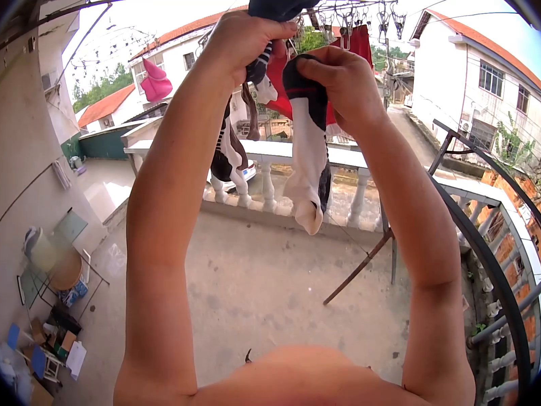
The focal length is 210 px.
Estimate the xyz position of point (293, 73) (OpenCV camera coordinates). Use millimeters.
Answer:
(27, -148, 205)

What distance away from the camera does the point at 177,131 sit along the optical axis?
6.34 inches

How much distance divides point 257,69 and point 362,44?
32.8 cm

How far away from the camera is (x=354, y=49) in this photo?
0.322 meters

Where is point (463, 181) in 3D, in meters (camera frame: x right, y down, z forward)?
(1.578, -0.169, 1.131)

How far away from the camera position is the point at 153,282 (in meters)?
0.182

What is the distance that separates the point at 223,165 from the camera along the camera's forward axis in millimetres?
365

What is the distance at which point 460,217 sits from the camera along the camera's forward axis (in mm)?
294

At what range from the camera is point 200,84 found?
0.150 m

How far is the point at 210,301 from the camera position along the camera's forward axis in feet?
4.712

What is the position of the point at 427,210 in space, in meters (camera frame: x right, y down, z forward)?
(0.171, 0.008, 0.179)

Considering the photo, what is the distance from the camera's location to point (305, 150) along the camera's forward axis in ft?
0.796

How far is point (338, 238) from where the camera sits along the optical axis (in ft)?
5.798
